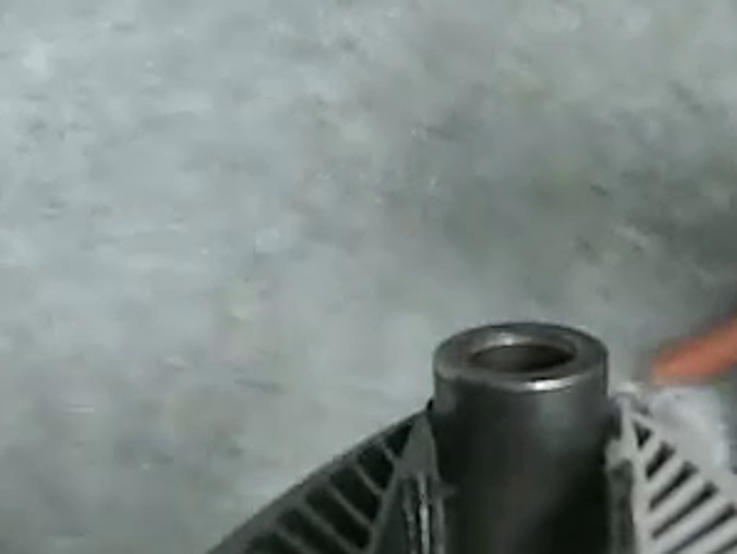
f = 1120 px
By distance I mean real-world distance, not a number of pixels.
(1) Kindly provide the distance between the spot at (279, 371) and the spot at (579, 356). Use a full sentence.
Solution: The segment joining the spot at (279, 371) and the spot at (579, 356) has a length of 18.3 centimetres.
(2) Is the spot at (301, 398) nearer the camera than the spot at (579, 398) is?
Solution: No
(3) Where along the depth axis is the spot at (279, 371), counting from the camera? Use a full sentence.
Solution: The spot at (279, 371) lies at roughly 30.5 centimetres from the camera.
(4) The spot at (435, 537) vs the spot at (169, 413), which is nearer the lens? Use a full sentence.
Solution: The nearer to the camera, of the spot at (435, 537) and the spot at (169, 413), is the spot at (435, 537).
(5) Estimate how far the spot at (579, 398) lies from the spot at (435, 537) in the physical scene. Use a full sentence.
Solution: The segment joining the spot at (435, 537) and the spot at (579, 398) has a length of 2.4 centimetres.
